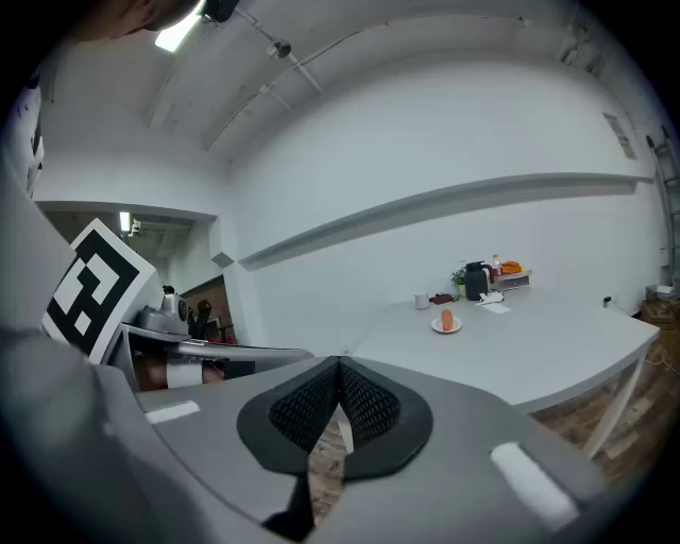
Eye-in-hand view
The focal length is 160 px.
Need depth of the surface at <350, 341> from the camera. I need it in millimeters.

1345 millimeters

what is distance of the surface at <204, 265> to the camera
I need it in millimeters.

2202 millimeters

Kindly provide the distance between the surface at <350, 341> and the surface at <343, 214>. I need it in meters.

1.062 meters

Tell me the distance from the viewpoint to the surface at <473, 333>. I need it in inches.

18.4 inches

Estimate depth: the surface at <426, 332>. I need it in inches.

23.2 inches

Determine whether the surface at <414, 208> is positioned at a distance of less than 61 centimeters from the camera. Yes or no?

no

